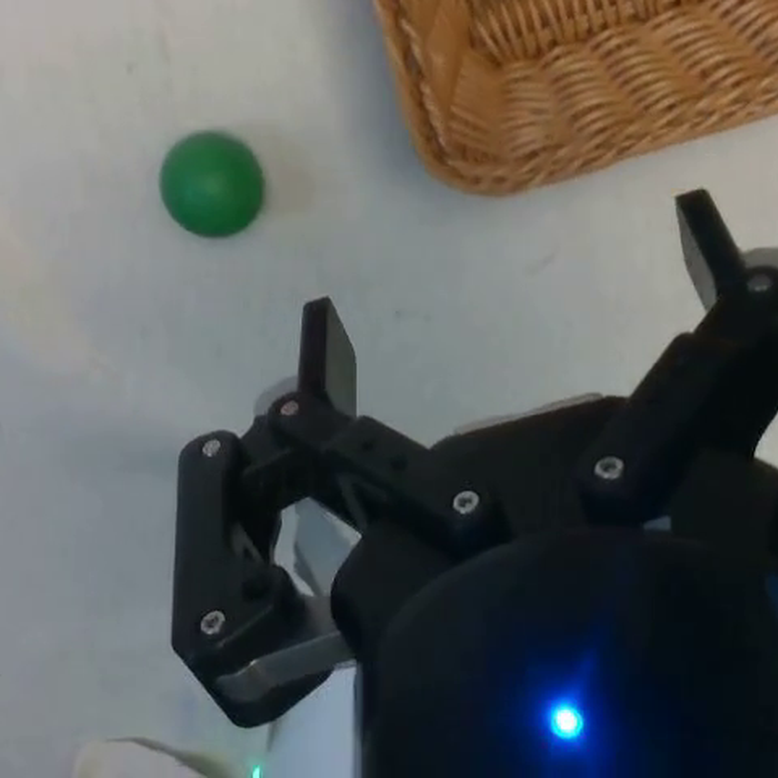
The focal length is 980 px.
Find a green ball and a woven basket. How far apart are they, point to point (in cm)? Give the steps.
Green ball: pixel (211, 177), depth ≈ 39.8 cm
Woven basket: pixel (524, 93), depth ≈ 38.9 cm
Difference across the image ≈ 12.8 cm
Depth difference = 39.8 - 38.9 = 0.9 cm
Total distance = sqrt(difference across the image^2 + depth difference^2) = sqrt(12.8^2 + 0.9^2) = 12.8 cm
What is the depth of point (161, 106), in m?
0.417
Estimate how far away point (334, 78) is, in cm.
41.1
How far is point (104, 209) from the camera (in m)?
0.446
